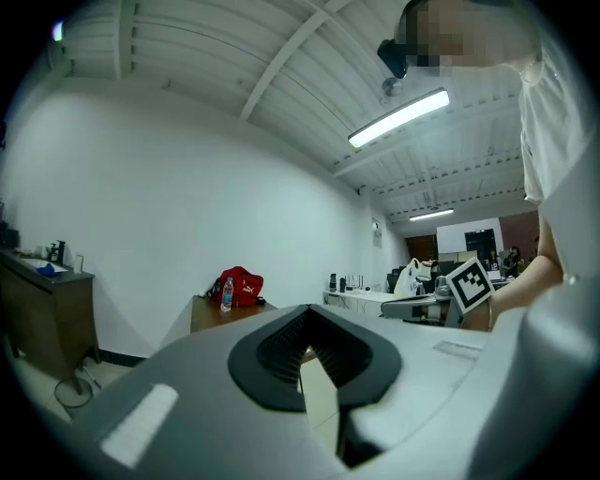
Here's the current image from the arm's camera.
Guess how far the spot at pixel column 416, row 130 is from the lens. Answer: 1.21 m
Camera-to-spot at pixel column 315, row 174 range? Answer: 2.01 m
Which is farther from the spot the photo was taken from, the spot at pixel column 217, row 274 or the spot at pixel column 299, row 182? Answer: the spot at pixel column 299, row 182
